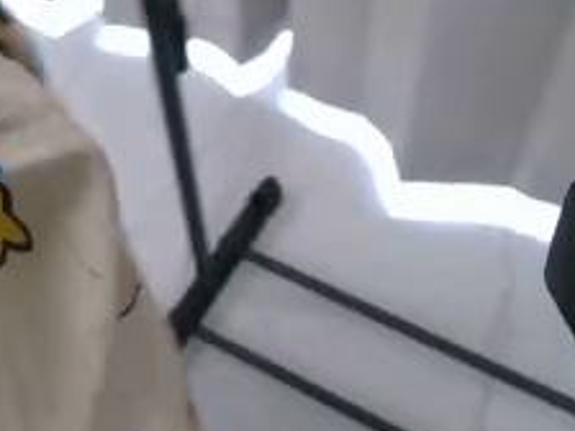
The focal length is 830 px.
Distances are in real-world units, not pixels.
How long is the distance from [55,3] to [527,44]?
81.7cm

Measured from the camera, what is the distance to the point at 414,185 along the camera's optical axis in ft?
4.231

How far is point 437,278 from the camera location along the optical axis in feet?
3.982

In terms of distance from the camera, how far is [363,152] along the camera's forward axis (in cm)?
132.6

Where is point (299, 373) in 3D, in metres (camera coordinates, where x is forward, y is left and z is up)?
(1.143, -0.012, -0.216)

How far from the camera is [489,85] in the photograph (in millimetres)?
1135

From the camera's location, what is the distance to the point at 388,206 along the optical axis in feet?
4.187

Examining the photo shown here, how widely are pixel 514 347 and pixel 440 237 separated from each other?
0.623 feet

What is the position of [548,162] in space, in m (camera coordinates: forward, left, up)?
(1.207, -0.354, 0.072)

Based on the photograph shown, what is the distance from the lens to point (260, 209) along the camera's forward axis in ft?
4.122

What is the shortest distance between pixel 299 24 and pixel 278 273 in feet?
1.233

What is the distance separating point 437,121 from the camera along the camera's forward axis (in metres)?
1.200

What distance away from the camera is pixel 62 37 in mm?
1475

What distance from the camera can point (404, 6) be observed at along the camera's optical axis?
1.121 m

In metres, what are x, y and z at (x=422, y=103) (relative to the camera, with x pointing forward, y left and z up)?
(1.185, -0.180, 0.154)
